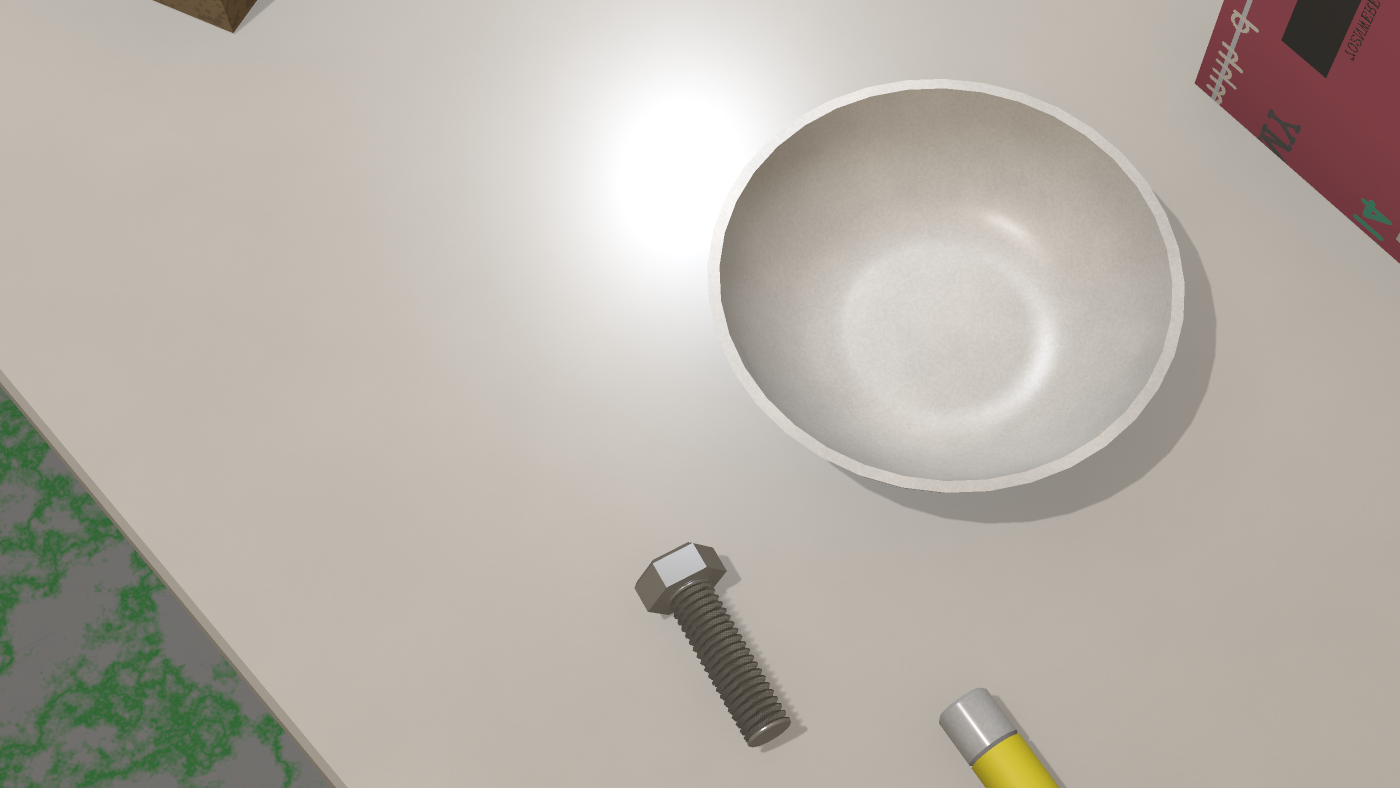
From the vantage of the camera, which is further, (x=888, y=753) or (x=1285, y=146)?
(x=1285, y=146)

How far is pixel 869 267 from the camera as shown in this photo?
522 mm

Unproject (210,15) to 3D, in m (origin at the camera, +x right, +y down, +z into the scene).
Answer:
(-0.138, -0.107, 0.560)

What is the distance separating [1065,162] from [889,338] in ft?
0.21

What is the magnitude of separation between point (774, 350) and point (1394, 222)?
0.17 meters

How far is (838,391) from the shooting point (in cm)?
50.5

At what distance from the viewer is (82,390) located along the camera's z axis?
514 mm

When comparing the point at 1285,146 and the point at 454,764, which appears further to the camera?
the point at 1285,146

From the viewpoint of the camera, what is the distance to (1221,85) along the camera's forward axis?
1.773 feet

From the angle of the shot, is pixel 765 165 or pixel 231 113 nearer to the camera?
pixel 765 165

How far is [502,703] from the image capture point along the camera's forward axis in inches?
18.68

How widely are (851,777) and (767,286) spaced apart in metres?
0.13

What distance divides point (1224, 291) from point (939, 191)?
0.08 metres

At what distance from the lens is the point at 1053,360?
50.8 centimetres

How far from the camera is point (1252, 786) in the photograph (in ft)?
1.52

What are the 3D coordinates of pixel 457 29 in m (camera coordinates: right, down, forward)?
(-0.069, -0.103, 0.563)

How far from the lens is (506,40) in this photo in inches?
22.10
